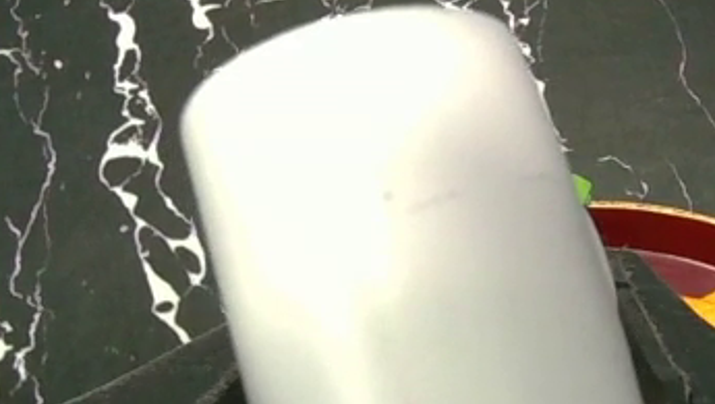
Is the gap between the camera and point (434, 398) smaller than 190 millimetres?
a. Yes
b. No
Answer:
a. Yes
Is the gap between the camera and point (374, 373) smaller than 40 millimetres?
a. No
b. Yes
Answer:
a. No
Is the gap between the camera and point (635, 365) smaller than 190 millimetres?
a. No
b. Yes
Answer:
b. Yes
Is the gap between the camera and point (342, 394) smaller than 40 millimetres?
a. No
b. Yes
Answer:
a. No
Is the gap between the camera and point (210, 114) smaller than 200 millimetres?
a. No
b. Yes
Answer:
b. Yes
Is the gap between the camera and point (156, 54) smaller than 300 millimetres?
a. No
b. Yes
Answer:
a. No
